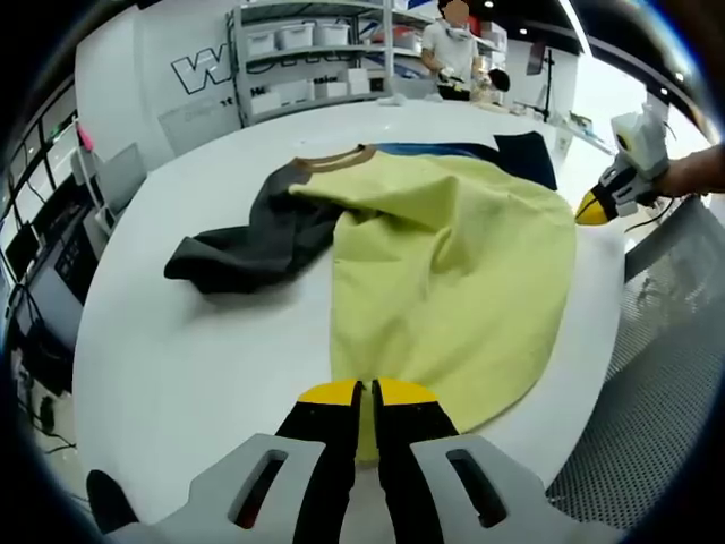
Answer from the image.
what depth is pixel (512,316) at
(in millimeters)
Around 142 mm

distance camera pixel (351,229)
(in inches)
Around 7.9 in

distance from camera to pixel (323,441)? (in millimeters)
Around 61 mm

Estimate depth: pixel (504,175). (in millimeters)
Around 284 mm

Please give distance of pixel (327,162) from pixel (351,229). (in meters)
Around 0.192 m

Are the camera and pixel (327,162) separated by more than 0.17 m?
Yes

